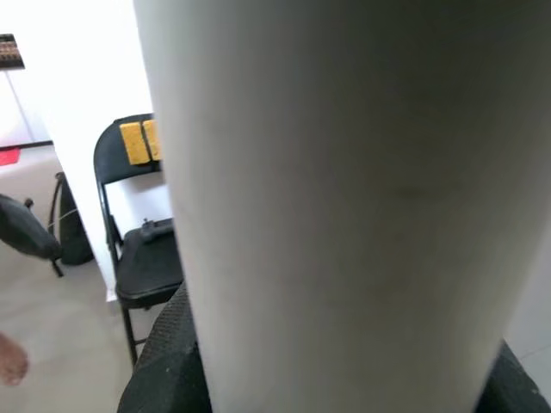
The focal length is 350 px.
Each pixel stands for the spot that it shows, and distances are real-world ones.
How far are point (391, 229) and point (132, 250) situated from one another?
3.272 feet

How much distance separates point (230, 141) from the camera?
0.05 meters

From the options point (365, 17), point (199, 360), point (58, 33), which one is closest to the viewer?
point (365, 17)

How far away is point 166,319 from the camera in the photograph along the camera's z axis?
7.2cm

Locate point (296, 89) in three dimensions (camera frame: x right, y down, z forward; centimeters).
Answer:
(0.2, -1.4, 4.4)

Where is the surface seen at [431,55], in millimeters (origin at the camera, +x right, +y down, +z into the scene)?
(19, -18, 42)

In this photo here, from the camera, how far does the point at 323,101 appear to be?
1.73 inches

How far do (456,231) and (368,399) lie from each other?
34 mm

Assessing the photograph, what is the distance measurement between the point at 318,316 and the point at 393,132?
0.100ft

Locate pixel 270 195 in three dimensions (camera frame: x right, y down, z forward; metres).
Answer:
(-0.001, -0.001, 0.050)

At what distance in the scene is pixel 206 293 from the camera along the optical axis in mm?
61

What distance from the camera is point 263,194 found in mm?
50

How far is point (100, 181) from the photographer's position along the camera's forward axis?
0.95 meters

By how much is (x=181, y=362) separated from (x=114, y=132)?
100.8cm

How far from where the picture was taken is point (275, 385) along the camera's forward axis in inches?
2.41

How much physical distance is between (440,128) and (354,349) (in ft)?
0.12

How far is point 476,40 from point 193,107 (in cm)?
3.7

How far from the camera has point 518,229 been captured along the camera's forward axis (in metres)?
0.05

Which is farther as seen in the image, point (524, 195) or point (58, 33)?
point (58, 33)

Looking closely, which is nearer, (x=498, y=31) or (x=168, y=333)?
(x=498, y=31)

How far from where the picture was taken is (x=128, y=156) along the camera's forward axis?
0.96 meters

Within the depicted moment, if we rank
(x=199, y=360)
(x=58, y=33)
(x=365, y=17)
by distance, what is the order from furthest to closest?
(x=58, y=33)
(x=199, y=360)
(x=365, y=17)

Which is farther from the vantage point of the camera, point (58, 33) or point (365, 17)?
point (58, 33)
